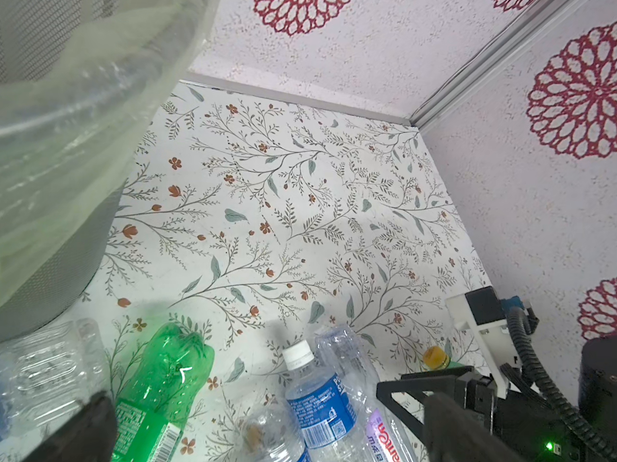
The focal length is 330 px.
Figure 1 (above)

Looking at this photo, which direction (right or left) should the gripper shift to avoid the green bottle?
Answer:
right
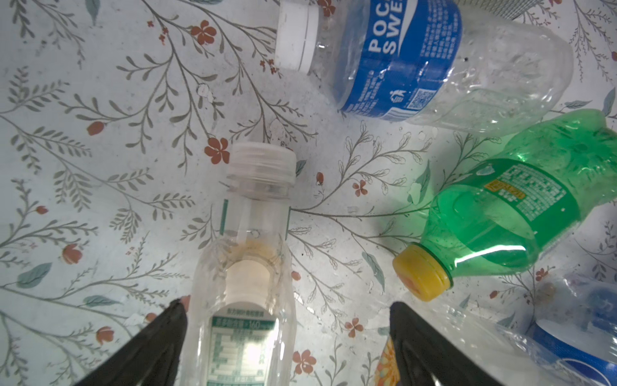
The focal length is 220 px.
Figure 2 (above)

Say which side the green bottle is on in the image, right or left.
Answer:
right
